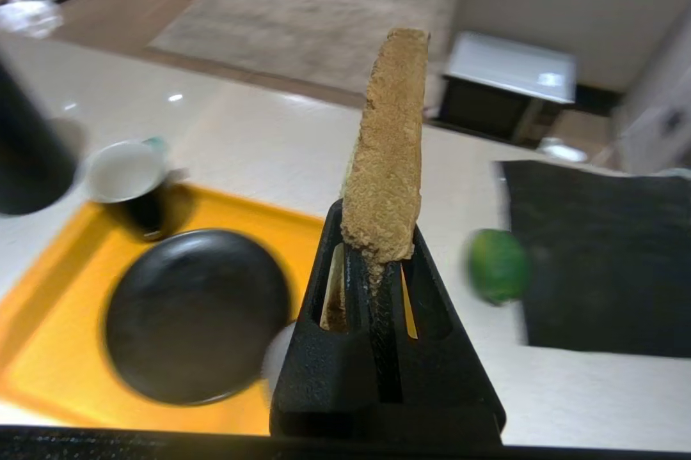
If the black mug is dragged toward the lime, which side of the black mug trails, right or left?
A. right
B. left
B

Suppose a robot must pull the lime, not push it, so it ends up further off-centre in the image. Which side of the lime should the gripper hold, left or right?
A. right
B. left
A

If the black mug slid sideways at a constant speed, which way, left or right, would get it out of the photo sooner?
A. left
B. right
A

